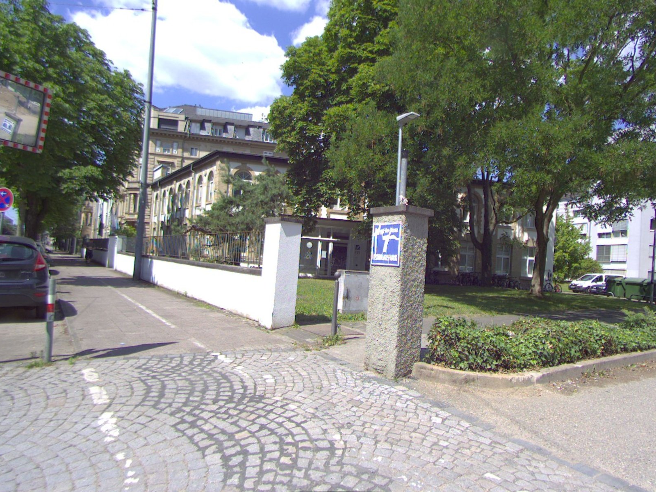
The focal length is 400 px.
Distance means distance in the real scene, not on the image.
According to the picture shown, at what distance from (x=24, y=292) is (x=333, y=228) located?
75.9 ft

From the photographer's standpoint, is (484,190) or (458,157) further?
(484,190)

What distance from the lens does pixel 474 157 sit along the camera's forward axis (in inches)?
401

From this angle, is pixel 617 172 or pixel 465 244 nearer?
pixel 617 172

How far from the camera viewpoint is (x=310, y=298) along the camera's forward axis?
35.2 ft

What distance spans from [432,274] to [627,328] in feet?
66.6

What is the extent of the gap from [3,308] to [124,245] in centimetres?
1339

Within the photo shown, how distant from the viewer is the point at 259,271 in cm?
751

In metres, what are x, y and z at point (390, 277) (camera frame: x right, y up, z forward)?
(0.74, -0.35, 4.72)

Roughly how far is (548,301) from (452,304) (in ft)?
17.9

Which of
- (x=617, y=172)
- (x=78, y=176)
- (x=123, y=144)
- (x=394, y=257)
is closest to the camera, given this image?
(x=394, y=257)

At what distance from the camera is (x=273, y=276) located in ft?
23.4

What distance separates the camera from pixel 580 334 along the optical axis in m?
5.86

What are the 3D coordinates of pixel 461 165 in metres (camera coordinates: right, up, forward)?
(3.36, 1.95, 10.08)

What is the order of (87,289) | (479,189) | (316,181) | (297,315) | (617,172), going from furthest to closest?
(479,189)
(316,181)
(87,289)
(617,172)
(297,315)

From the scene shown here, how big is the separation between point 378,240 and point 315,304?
5.00 meters

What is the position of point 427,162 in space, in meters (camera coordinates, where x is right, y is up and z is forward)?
(3.27, 2.63, 13.19)

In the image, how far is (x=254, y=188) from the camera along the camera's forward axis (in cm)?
2109

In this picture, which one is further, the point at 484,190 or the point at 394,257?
the point at 484,190

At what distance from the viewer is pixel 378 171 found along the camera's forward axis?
1384cm

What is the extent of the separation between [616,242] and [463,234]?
111ft

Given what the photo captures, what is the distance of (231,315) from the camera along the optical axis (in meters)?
8.23

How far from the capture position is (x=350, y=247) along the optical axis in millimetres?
26794
